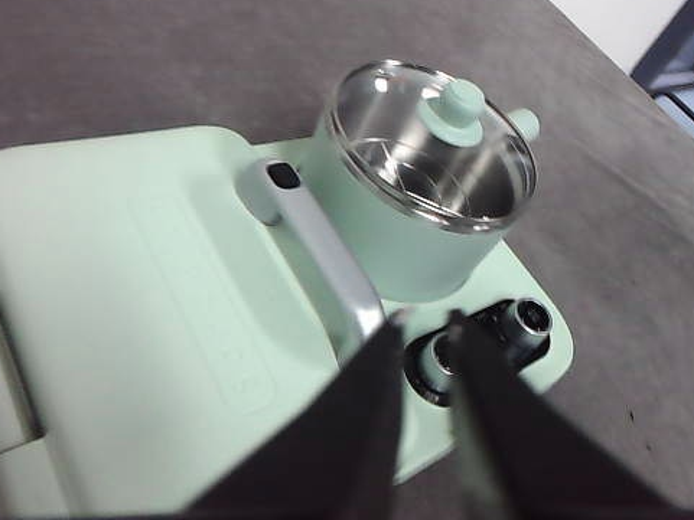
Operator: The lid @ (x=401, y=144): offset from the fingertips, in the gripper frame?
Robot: 1.9 cm to the left / 7.8 cm down / 35.8 cm forward
